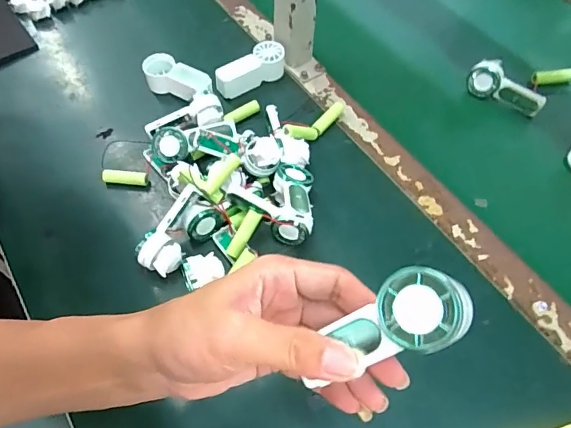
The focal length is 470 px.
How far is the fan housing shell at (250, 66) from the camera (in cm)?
59.3
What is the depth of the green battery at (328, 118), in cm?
56.2
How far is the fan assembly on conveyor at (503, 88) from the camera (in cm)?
57.6
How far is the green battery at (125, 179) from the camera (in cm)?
52.8
